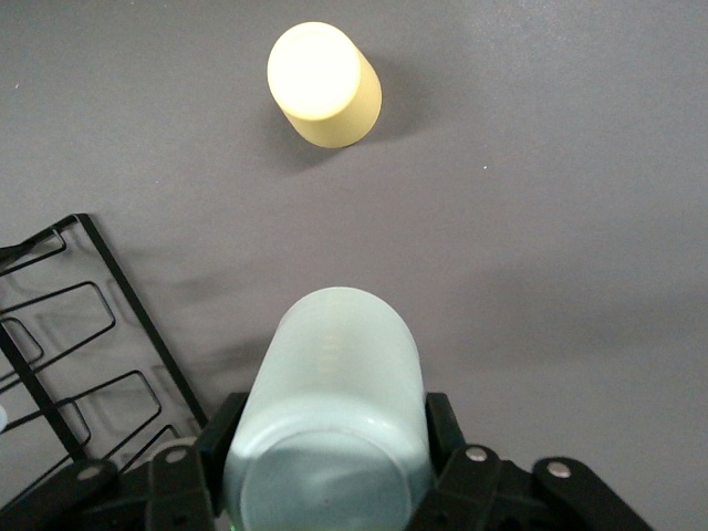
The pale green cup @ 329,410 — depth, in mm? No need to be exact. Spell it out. one hundred thirteen millimetres
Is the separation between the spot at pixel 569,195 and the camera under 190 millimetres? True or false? false
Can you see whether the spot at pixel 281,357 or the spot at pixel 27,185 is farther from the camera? the spot at pixel 27,185
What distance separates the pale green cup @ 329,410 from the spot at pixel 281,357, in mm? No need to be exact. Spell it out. thirty-seven millimetres
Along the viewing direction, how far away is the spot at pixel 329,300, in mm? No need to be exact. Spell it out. one hundred eighty-three millimetres
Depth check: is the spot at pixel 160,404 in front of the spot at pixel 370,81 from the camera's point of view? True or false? false
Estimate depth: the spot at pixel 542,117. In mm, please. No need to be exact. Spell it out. three hundred twenty-four millimetres
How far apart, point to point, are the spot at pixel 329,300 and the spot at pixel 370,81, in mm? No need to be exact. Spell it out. one hundred seventy-six millimetres
